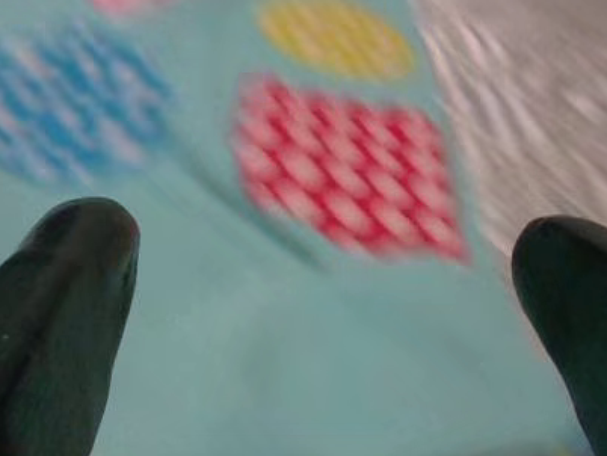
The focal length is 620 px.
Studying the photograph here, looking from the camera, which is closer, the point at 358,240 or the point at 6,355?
the point at 6,355

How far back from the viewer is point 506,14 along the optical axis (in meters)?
0.69

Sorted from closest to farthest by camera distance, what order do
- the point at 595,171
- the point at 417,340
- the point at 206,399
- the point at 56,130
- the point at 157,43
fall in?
the point at 206,399
the point at 417,340
the point at 56,130
the point at 157,43
the point at 595,171

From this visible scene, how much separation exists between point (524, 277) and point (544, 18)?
71.6cm

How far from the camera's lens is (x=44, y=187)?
0.967 feet

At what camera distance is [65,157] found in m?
0.31

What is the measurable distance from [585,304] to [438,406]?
0.614ft

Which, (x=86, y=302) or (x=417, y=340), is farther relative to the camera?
(x=417, y=340)

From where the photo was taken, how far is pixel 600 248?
84mm

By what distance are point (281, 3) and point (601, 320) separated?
0.50 meters

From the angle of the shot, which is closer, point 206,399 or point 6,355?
point 6,355

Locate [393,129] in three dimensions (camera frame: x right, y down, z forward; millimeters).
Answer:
(63, -70, 431)

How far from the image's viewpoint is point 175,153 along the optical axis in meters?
0.34

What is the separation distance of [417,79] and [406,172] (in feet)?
0.45

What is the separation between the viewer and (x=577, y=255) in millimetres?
88

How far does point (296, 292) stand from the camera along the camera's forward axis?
290 millimetres

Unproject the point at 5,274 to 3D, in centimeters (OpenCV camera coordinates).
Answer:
(-3.7, 0.6, 7.5)

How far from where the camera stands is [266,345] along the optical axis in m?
0.26

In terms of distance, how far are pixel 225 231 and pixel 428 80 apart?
0.27m

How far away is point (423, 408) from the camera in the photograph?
0.846ft

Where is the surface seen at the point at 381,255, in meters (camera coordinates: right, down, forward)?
(0.042, 0.015, 0.330)

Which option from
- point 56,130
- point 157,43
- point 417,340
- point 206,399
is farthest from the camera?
point 157,43

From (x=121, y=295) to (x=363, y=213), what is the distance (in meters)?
0.27
